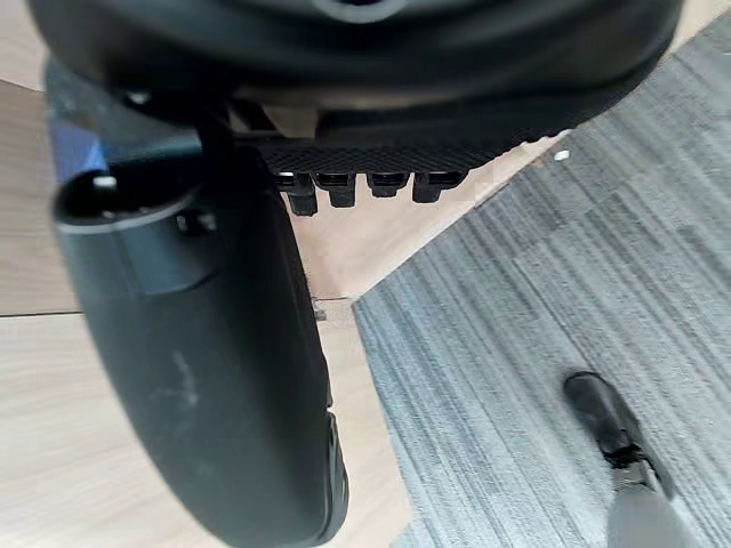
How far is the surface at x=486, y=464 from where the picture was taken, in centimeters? Approx. 61 cm.
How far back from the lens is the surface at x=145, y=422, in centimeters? Approx. 6 cm.
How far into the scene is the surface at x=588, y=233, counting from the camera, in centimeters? Approx. 52 cm.
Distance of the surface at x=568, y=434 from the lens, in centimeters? Approx. 54 cm.
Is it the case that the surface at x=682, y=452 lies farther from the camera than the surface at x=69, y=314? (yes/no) Yes.
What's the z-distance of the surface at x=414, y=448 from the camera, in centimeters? Approx. 69 cm.
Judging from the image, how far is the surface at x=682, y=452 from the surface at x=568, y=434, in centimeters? Approx. 14 cm.
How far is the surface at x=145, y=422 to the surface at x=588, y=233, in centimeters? Approx. 60 cm.
